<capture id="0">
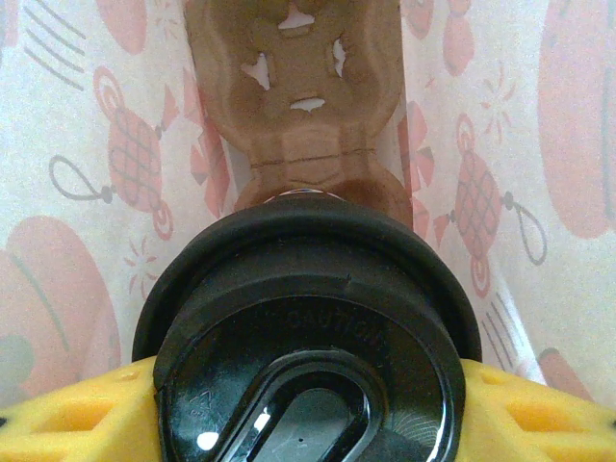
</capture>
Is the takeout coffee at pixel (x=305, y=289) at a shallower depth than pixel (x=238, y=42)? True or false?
true

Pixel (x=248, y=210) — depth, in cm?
8.6

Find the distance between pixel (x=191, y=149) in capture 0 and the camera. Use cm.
18.2

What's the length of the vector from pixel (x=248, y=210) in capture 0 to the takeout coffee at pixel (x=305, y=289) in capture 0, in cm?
2.6

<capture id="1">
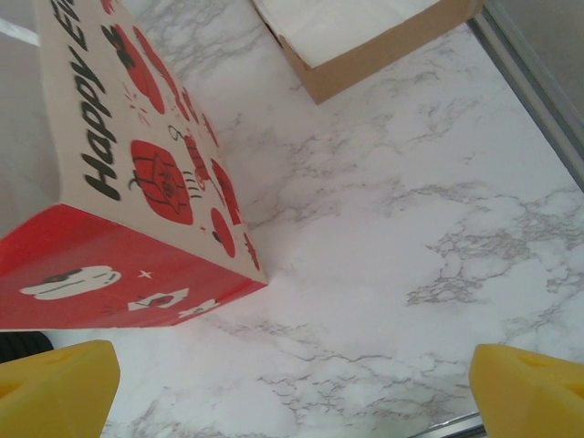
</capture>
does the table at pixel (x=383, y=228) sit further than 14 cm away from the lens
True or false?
true

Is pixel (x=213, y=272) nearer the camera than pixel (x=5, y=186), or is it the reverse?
pixel (x=5, y=186)

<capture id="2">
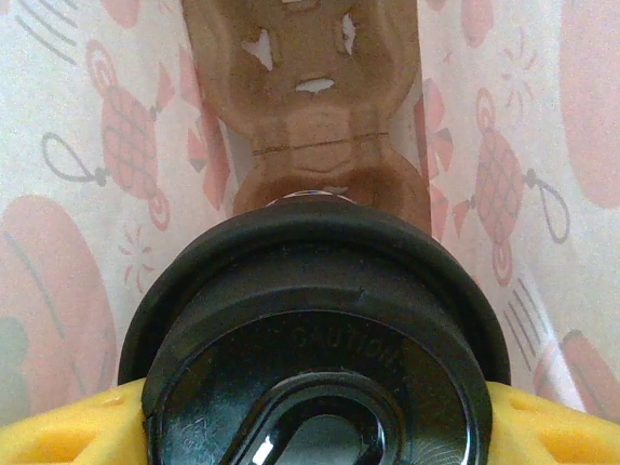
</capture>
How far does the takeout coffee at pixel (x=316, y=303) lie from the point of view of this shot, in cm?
7.0

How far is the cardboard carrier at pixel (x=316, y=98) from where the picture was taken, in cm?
22.1

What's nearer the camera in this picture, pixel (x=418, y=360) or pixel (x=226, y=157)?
pixel (x=418, y=360)

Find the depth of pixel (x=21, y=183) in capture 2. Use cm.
9.0

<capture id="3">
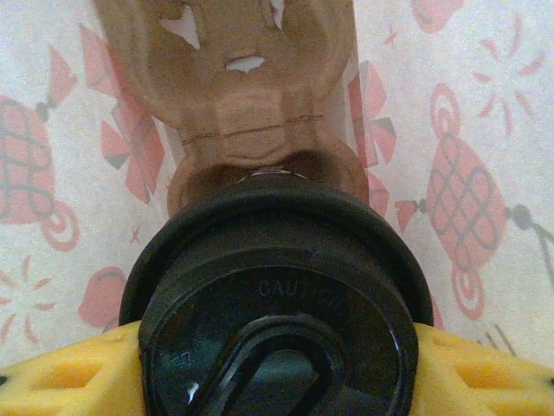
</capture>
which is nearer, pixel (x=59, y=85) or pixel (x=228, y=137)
pixel (x=59, y=85)

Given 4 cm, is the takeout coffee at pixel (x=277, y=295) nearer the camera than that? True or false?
false

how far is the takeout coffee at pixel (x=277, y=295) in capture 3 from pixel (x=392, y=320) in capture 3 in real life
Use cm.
2.6

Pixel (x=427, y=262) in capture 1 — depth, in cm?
33.0

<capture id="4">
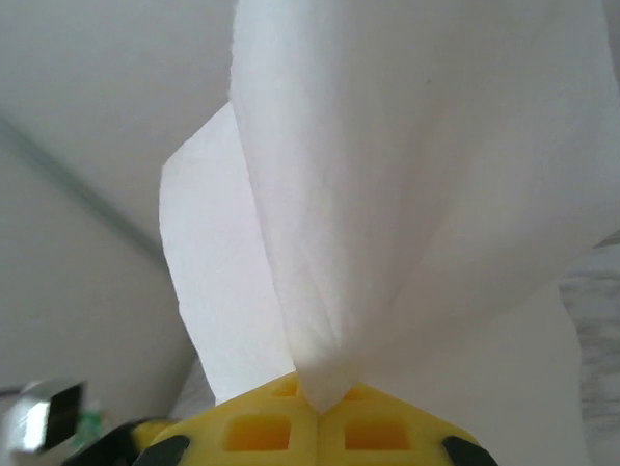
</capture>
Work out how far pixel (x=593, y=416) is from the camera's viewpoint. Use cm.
46.8

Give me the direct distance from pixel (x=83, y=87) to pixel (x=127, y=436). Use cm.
57.7

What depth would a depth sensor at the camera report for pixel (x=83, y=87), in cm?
68.4

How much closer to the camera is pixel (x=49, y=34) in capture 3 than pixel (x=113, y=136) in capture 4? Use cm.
64.4

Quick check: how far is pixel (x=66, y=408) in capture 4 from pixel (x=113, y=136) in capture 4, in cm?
57.1

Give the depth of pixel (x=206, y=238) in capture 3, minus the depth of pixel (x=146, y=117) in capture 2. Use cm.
-7.0

